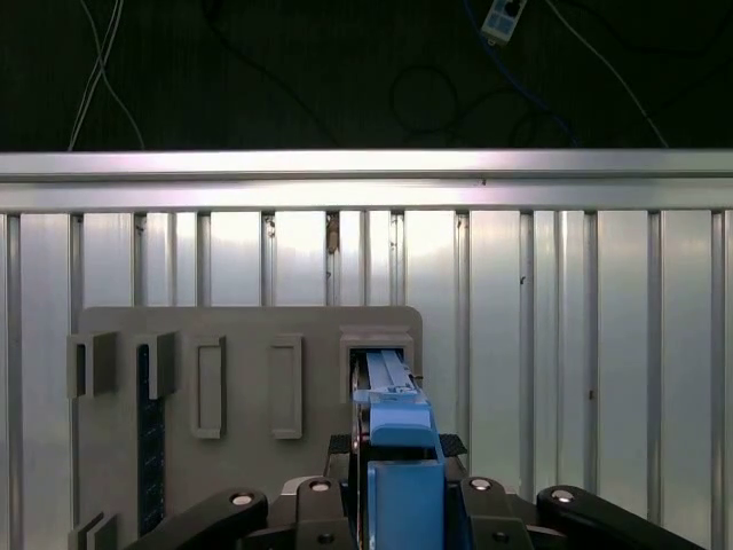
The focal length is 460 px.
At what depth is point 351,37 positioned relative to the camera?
3.609 ft

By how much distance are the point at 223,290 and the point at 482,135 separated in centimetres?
97.2

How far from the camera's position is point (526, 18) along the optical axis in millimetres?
1097

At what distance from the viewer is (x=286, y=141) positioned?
1.107 m

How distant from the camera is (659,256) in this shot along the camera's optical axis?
0.281 m

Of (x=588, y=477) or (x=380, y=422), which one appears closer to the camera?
(x=380, y=422)

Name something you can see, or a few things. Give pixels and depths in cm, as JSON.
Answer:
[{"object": "blue rail", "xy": [396, 430], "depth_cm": 12.6}, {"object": "memory stick", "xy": [150, 441], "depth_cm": 25.7}]

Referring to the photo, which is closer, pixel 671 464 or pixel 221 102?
pixel 671 464

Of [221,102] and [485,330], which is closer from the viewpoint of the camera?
[485,330]

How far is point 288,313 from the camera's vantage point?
0.891ft

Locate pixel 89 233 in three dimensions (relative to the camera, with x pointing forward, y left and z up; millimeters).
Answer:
(281, 170, 29)

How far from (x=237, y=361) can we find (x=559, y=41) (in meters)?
1.177

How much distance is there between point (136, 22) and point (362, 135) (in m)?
0.626

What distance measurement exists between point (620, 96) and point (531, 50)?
24.3 cm

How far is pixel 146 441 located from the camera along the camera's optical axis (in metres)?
0.253

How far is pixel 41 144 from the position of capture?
111.3 centimetres

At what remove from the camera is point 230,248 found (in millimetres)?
280

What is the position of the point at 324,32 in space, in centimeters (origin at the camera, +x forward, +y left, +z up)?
(110.1, 9.5, 60.3)
